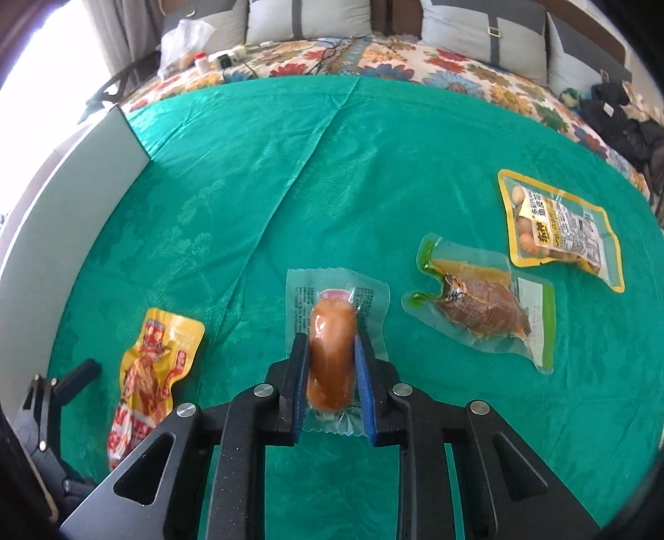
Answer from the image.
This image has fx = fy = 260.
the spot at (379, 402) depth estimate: 3 inches
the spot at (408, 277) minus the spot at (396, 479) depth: 2 inches
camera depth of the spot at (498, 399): 5 inches
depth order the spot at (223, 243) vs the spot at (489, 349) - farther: the spot at (223, 243)
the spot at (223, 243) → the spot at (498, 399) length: 8 inches
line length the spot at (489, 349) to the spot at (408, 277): 3 inches
